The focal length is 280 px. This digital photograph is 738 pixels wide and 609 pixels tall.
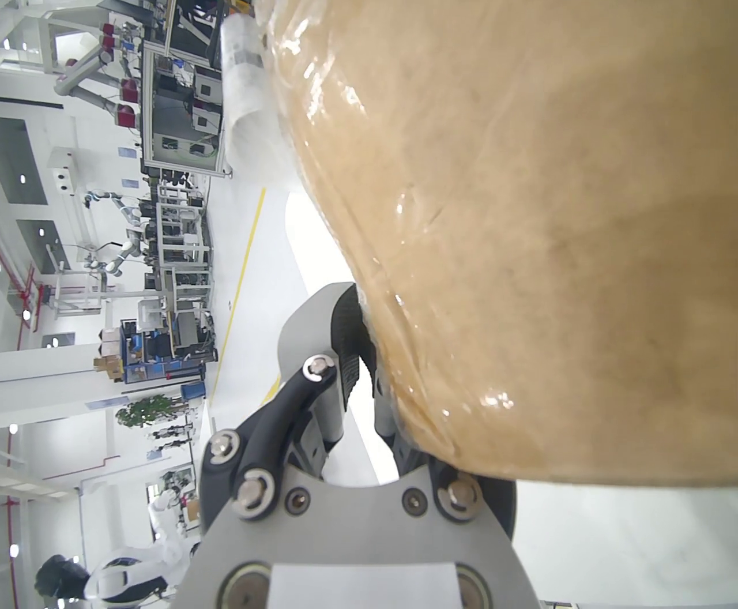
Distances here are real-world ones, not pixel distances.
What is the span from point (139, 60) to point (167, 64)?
0.43 meters

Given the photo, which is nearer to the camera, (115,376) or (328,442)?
(328,442)

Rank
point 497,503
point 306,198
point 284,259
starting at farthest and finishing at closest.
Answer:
point 284,259 → point 306,198 → point 497,503

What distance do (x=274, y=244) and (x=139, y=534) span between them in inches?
260.87

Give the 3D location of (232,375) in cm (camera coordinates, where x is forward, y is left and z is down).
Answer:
(377.3, 175.1, 93.9)

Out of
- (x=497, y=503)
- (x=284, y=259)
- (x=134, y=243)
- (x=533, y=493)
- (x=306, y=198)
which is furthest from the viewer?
(x=134, y=243)

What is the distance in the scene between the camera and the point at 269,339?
8.070ft

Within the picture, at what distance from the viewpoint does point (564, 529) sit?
177mm

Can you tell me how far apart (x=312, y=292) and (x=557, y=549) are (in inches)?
15.87

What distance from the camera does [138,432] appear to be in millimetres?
5517

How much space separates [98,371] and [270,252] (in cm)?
498.5

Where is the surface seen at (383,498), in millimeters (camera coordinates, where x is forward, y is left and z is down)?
(59, -5, 42)

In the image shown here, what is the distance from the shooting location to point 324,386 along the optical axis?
85mm

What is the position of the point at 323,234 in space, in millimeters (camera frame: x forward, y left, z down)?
(411, 52, -109)

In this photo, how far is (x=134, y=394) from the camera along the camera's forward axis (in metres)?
5.02

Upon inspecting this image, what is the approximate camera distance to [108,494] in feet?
16.09

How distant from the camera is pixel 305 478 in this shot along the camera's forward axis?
0.206ft

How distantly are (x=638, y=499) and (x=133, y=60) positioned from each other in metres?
3.82

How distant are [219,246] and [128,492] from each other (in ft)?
17.53

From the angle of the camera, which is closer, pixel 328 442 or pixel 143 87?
pixel 328 442

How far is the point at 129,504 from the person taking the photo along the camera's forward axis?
5.01 metres

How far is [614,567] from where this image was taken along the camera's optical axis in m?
0.15

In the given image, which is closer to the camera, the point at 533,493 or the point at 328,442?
the point at 328,442
